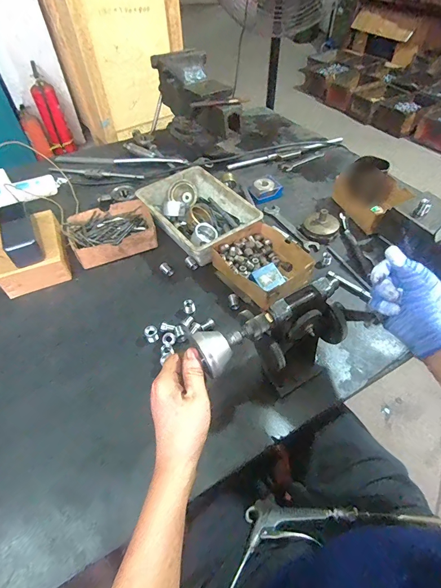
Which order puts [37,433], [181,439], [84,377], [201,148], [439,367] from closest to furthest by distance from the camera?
[181,439] < [439,367] < [37,433] < [84,377] < [201,148]

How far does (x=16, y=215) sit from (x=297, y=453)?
678 millimetres

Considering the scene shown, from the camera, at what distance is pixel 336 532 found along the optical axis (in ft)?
1.528

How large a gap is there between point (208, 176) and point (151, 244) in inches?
8.80

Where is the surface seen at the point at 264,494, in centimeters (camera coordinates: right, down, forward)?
(7.2, 33.0, 53.5)

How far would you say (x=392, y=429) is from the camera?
1038 mm

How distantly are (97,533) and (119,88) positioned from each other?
2150 millimetres

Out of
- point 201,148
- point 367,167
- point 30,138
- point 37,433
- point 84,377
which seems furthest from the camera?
point 30,138

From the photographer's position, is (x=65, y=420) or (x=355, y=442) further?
(x=355, y=442)

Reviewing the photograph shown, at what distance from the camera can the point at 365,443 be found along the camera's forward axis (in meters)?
0.543

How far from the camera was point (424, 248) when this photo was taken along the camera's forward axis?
22.79 inches

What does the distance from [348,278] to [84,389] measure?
51.0 cm

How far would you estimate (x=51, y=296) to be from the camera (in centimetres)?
62.8

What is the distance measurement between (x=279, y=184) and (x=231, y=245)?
0.942ft

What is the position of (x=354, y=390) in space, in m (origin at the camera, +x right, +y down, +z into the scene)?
(0.209, 0.151, 0.507)

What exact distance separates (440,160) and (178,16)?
186.5 centimetres

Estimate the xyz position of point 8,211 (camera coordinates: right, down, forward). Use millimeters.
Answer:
(-407, -157, 622)

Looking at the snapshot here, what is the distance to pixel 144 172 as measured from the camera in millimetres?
880

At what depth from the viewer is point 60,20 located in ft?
5.474

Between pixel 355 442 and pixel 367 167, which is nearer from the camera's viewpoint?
pixel 355 442

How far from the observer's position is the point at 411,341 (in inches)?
15.69

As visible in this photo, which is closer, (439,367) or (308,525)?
(439,367)

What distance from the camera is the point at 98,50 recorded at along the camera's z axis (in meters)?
1.727
